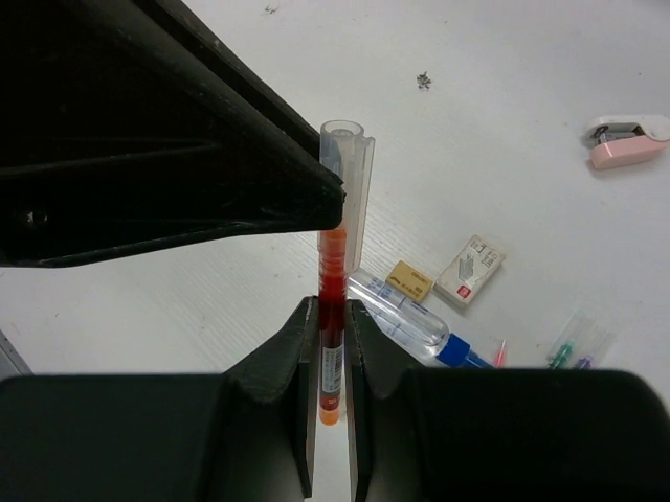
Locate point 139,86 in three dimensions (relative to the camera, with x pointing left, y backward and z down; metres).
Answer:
(0.038, -0.082, -0.033)

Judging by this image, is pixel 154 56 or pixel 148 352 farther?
pixel 148 352

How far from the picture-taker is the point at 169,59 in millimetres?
78

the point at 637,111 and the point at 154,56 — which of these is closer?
the point at 154,56

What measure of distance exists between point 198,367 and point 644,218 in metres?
0.391

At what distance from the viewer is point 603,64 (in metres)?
0.406

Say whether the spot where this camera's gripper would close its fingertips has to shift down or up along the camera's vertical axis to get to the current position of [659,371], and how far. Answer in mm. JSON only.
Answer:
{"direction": "down", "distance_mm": 70}

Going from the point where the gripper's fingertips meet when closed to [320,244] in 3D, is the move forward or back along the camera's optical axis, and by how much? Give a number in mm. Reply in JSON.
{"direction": "back", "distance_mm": 21}

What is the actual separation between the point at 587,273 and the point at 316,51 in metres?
0.339

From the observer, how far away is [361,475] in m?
0.072

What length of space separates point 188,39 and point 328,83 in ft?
1.144

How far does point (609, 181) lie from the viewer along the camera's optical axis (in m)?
0.360

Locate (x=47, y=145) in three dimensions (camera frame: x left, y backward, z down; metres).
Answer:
(0.060, -0.086, -0.022)

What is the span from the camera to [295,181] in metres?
0.100

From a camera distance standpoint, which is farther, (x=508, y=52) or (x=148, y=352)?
(x=508, y=52)

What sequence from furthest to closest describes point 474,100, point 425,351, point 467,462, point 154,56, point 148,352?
point 474,100, point 148,352, point 425,351, point 154,56, point 467,462

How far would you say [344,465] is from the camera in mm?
295

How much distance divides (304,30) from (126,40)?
1.410ft

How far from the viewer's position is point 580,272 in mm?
333

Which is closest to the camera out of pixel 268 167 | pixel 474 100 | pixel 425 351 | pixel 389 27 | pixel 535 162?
pixel 268 167

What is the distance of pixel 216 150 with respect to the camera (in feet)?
0.304

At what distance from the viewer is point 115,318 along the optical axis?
1.139ft

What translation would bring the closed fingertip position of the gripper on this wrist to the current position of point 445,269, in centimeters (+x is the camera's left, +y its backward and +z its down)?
(-9.2, -18.4, -0.5)

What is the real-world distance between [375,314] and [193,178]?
0.230 meters

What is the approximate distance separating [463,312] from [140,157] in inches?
11.35

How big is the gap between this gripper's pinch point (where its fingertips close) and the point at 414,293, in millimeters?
188

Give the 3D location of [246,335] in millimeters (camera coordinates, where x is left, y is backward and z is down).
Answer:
(69, -334, 70)
